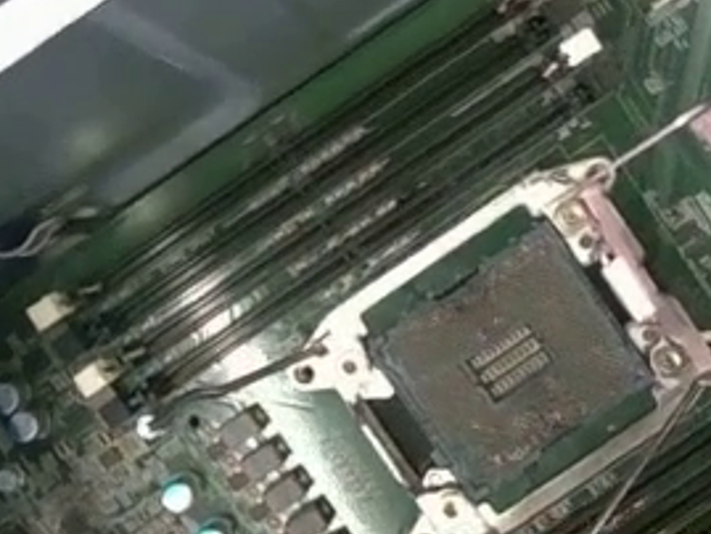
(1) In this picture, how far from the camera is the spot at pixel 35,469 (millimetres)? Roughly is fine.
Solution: 299
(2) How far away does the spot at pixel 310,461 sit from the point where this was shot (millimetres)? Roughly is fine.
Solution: 288
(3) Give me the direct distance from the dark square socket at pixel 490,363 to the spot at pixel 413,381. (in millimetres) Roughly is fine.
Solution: 21
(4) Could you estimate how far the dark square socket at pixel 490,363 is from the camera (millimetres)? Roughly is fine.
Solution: 278
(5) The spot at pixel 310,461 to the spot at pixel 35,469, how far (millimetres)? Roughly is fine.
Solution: 75
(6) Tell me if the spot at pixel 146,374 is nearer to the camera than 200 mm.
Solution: No.
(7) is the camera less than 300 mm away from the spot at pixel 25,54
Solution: Yes.
